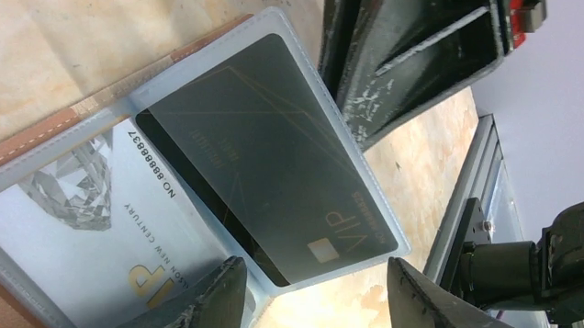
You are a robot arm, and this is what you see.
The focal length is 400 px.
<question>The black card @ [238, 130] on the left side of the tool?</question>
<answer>Yes</answer>
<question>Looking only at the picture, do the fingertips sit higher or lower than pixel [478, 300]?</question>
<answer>The fingertips are higher in the picture.</answer>
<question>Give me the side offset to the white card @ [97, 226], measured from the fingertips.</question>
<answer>Something like 6.0 cm left.</answer>
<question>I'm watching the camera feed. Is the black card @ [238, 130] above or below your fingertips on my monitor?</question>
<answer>In the picture, the black card @ [238, 130] is above the fingertips.</answer>
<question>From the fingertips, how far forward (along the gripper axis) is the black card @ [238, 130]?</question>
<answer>Looks like 1.6 cm.</answer>
